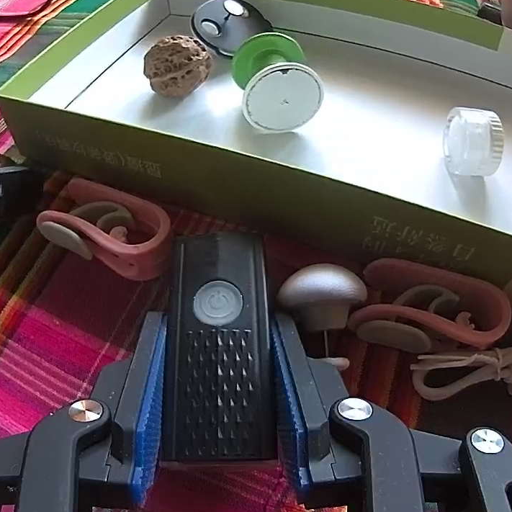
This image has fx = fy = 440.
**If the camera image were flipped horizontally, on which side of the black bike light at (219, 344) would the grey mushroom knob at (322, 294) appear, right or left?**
Left

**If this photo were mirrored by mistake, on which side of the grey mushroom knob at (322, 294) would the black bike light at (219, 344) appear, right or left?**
Right

